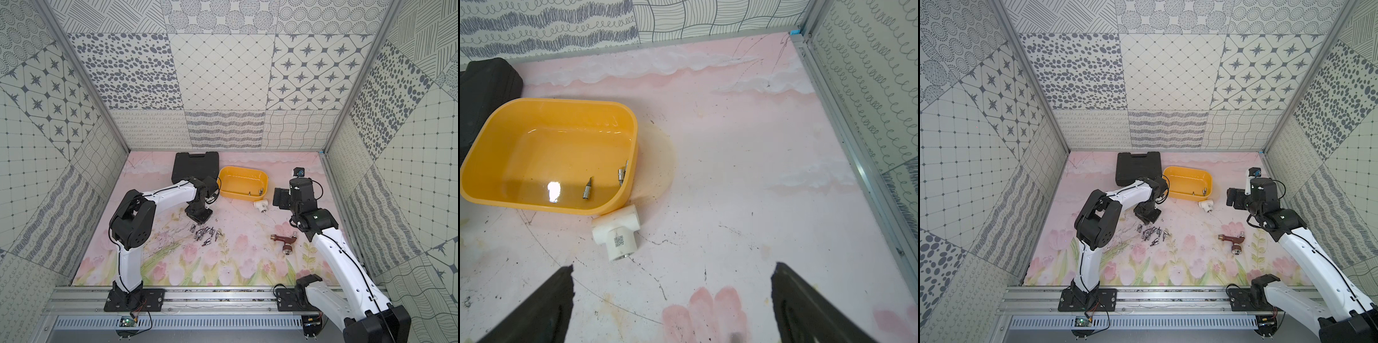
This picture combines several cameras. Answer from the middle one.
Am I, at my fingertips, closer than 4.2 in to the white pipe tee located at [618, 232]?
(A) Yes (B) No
(B) No
